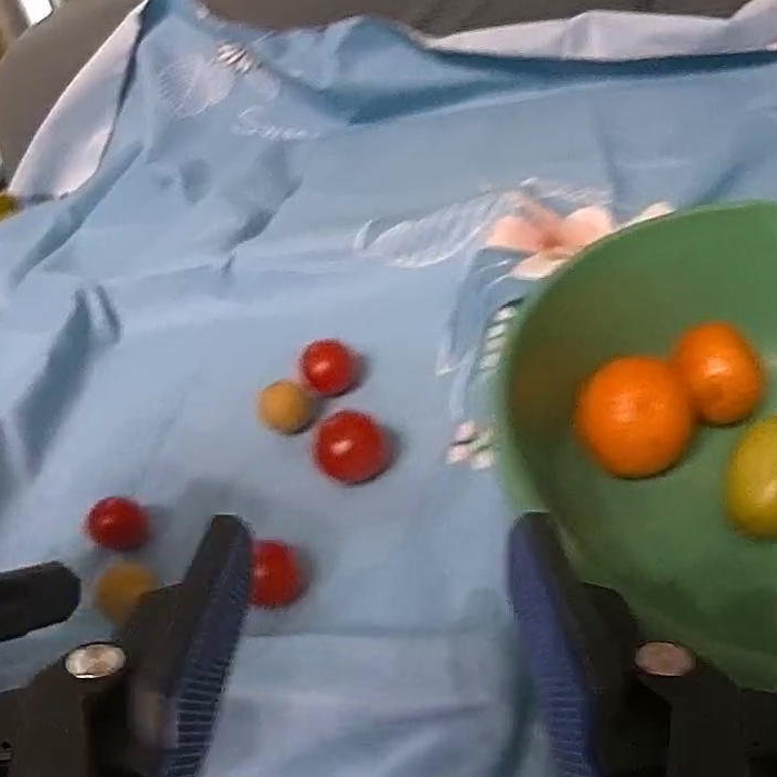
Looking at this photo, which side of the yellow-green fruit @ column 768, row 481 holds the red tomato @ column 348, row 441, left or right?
left

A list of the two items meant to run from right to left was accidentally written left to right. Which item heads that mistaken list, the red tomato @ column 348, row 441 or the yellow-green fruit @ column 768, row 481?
the red tomato

